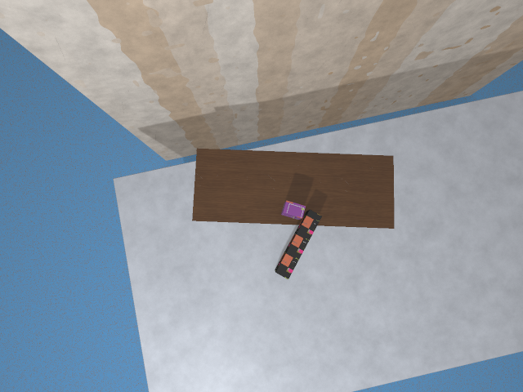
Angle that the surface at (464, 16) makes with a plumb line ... 0 degrees
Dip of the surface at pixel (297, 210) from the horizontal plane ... 0 degrees
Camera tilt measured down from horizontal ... 83 degrees
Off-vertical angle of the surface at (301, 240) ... 90 degrees
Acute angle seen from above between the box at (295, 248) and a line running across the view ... 61 degrees
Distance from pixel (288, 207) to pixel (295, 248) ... 12.9 centimetres
